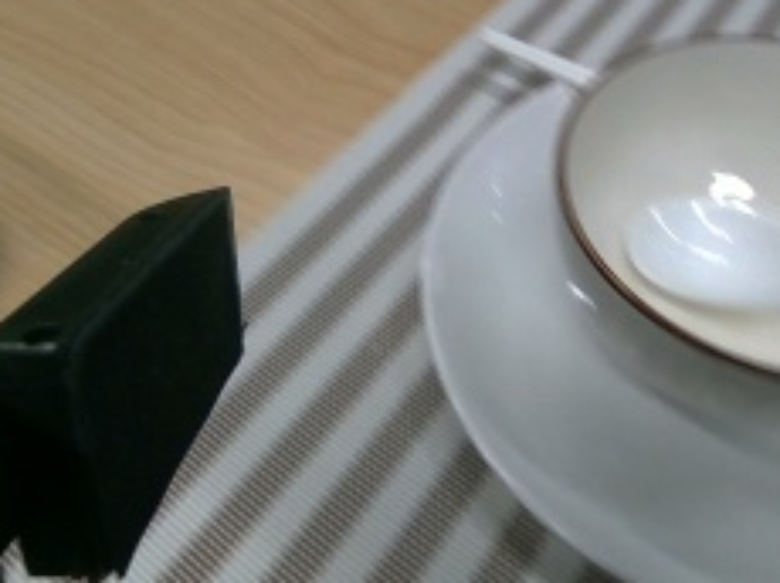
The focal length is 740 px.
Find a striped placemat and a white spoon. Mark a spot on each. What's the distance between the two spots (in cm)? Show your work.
Striped placemat: pixel (337, 503), depth ≈ 20.6 cm
White spoon: pixel (727, 259), depth ≈ 24.3 cm
Difference across the image ≈ 13.9 cm
Depth difference = 24.3 − 20.6 = 3.7 cm
Distance = √(difference across the image² + depth difference²) = √(13.9² + 3.7²) = 14.4 cm
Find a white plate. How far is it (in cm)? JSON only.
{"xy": [741, 493], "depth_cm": 20.3}
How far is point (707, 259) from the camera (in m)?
0.243
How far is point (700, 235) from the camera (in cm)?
24.5
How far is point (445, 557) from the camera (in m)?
0.197
